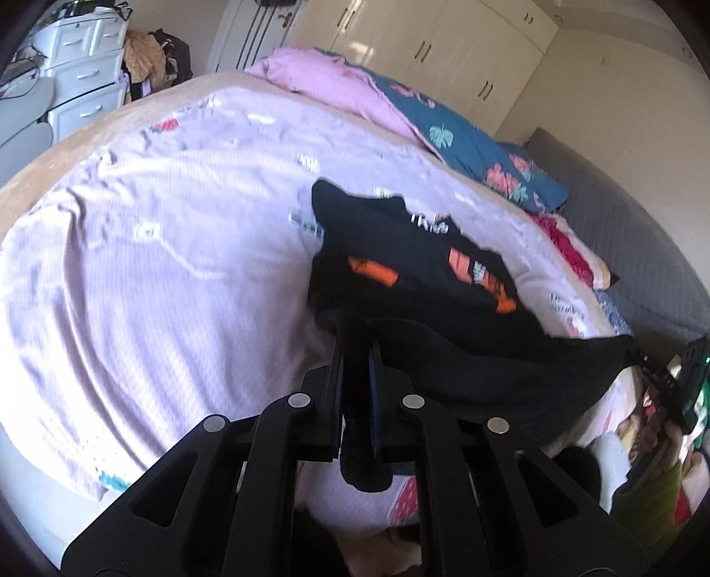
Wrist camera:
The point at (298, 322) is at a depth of 23.0 cm.
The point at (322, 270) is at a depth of 28.0 cm.
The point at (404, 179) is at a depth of 61.9 cm.
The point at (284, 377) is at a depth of 19.3 cm.
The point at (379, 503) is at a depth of 15.6 cm.
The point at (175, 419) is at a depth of 13.7 cm.
